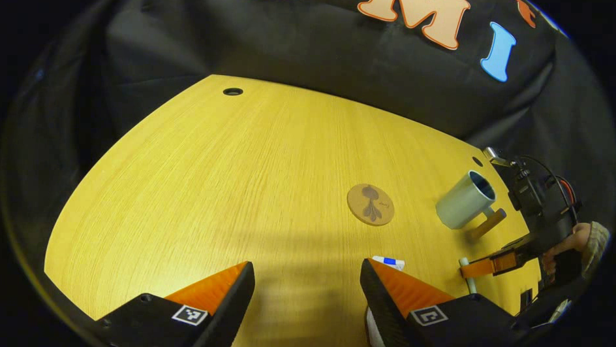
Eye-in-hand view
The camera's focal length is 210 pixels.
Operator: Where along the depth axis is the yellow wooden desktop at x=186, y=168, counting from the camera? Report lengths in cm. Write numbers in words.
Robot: twenty-seven centimetres
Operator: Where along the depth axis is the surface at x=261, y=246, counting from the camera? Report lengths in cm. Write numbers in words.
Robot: twenty-two centimetres
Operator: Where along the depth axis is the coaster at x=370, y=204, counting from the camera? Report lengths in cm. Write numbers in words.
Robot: thirty-one centimetres
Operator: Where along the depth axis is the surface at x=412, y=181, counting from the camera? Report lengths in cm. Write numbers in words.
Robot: thirty-nine centimetres
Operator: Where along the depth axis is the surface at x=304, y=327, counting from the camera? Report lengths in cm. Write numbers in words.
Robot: sixteen centimetres
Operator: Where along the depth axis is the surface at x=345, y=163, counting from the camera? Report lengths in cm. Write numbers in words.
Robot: thirty-eight centimetres
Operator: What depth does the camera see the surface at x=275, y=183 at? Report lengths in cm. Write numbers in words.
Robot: thirty centimetres
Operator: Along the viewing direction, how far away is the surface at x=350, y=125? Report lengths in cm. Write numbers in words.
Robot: fifty centimetres
